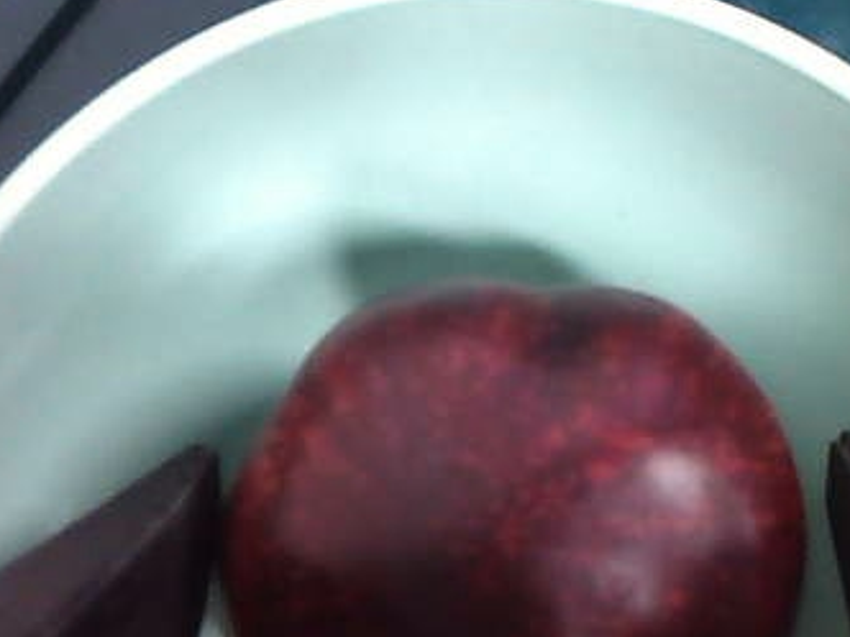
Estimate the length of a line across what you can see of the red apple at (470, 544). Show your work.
True span ≈ 5.1 cm
Opposite edges: (226, 544), (802, 544)
Span in the image = 802 - 226 = 576 px
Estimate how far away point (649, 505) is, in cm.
9.3
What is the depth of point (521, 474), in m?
0.094
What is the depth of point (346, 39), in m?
0.127
